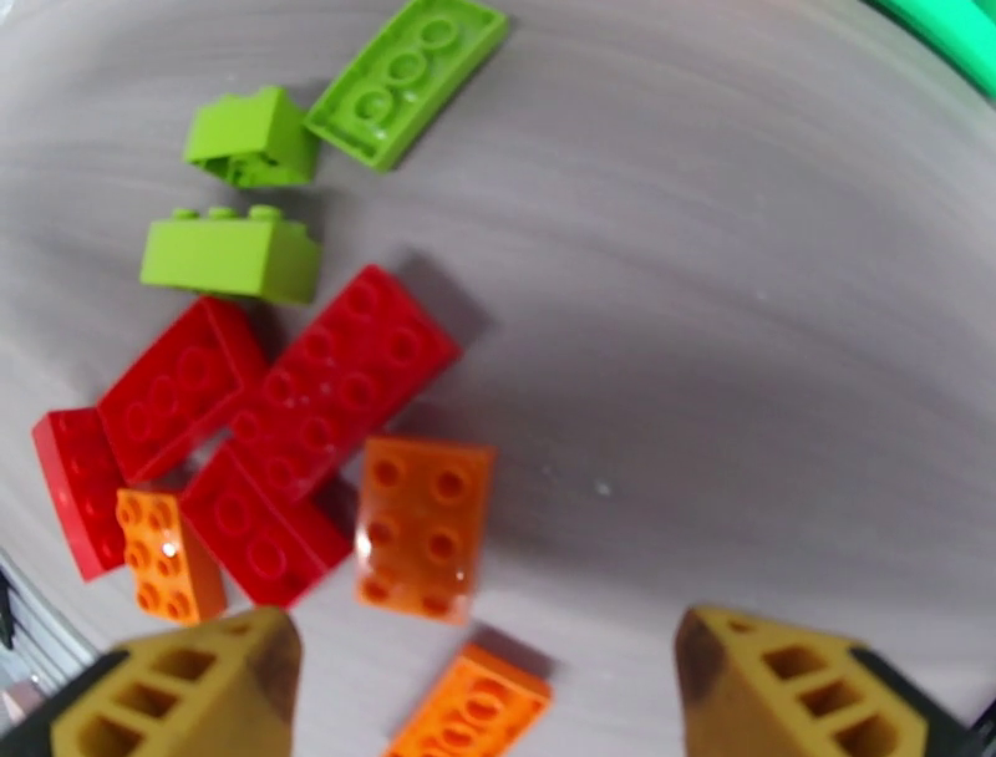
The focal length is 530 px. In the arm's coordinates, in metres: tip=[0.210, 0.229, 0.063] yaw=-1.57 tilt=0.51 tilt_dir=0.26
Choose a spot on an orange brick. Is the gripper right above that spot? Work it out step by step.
Orange brick: pixel (486, 702)
Spot straight below the gripper: (528, 554)
Error right in the image ≈ -0.013 m
Error up in the image ≈ -0.050 m
Image right, in the arm's axes = (cos(yaw), sin(yaw)) = (cos(-1.57), sin(-1.57)) = (0.001, -1.000)
Image up, in the arm's axes = (-sin(yaw), cos(yaw)) = (1.000, 0.001)
Move = error right × image right + error up × image up = -0.013 × (0.001, -1.000) + (-0.050) × (1.000, 0.001) = (-0.050, 0.013) m
Goal = tip + move = (0.210, 0.229) + (-0.050, 0.013) = (0.160, 0.242) m
Length of the move = √((-0.050)² + 0.013²) = 0.052 m
Lined up (within 0.02 m)? 0.052 ≥ 0.02, so no
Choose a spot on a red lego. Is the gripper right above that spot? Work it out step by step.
Red lego: pixel (184, 387)
Spot straight below the gripper: (528, 554)
Error right in the image ≈ -0.100 m
Error up in the image ≈ 0.049 m
Image right, in the arm's axes = (cos(yaw), sin(yaw)) = (cos(-1.57), sin(-1.57)) = (0.001, -1.000)
Image up, in the arm's axes = (-sin(yaw), cos(yaw)) = (1.000, 0.001)
Move = error right × image right + error up × image up = -0.100 × (0.001, -1.000) + 0.049 × (1.000, 0.001) = (0.049, 0.100) m
Goal = tip + move = (0.210, 0.229) + (0.049, 0.100) = (0.259, 0.329) m
Length of the move = √(0.049² + 0.100²) = 0.111 m
Lined up (within 0.02 m)? 0.111 ≥ 0.02, so no
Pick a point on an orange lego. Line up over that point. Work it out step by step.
Orange lego: pixel (423, 492)
Spot straight below the gripper: (528, 554)
Error right in the image ≈ -0.025 m
Error up in the image ≈ 0.022 m
Image right, in the arm's axes = (cos(yaw), sin(yaw)) = (cos(-1.57), sin(-1.57)) = (0.001, -1.000)
Image up, in the arm's axes = (-sin(yaw), cos(yaw)) = (1.000, 0.001)
Move = error right × image right + error up × image up = -0.025 × (0.001, -1.000) + 0.022 × (1.000, 0.001) = (0.022, 0.025) m
Goal = tip + move = (0.210, 0.229) + (0.022, 0.025) = (0.232, 0.254) m
Length of the move = √(0.022² + 0.025²) = 0.033 m
Lined up to begin with (within 0.02 m)? 0.033 ≥ 0.02, so no
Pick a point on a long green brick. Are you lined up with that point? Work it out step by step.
Long green brick: pixel (379, 106)
Spot straight below the gripper: (528, 554)
Error right in the image ≈ -0.042 m
Error up in the image ≈ 0.133 m
Image right, in the arm's axes = (cos(yaw), sin(yaw)) = (cos(-1.57), sin(-1.57)) = (0.001, -1.000)
Image up, in the arm's axes = (-sin(yaw), cos(yaw)) = (1.000, 0.001)
Move = error right × image right + error up × image up = -0.042 × (0.001, -1.000) + 0.133 × (1.000, 0.001) = (0.133, 0.042) m
Goal = tip + move = (0.210, 0.229) + (0.133, 0.042) = (0.343, 0.271) m
Length of the move = √(0.133² + 0.042²) = 0.139 m
Lined up (within 0.02 m)? 0.139 ≥ 0.02, so no
